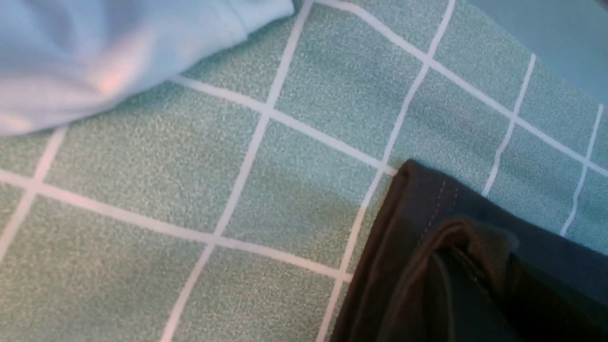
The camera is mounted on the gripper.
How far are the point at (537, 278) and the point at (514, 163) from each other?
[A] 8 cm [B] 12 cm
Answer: [A] 8 cm
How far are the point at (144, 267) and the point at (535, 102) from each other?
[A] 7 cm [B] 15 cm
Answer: [B] 15 cm
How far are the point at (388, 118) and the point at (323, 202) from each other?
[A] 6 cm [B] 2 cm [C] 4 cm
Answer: [C] 4 cm
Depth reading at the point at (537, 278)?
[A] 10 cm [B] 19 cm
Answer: [A] 10 cm
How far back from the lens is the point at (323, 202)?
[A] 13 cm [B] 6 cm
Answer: [A] 13 cm
